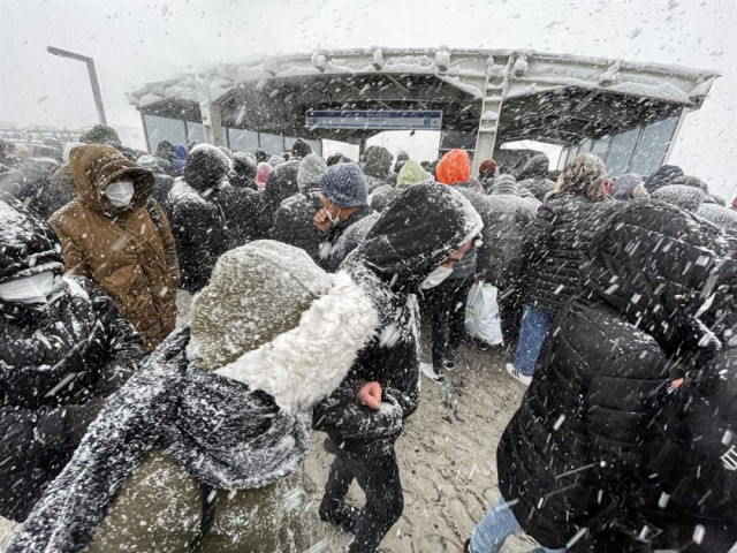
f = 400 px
distance camera to the spot at pixel (135, 437): 3.3 feet
depth at the man in brown jacket at (120, 239): 6.1 feet
greater camera distance (the black puffer jacket at (396, 308), the grey hat at (344, 186)): the grey hat
the spot at pixel (332, 335) distance to camera: 3.4 feet
camera-to-white plastic bag distance: 9.7 feet
the spot at pixel (365, 408) z distance from camera: 4.3 feet
the spot at pixel (21, 290) z distance from camera: 3.8 feet
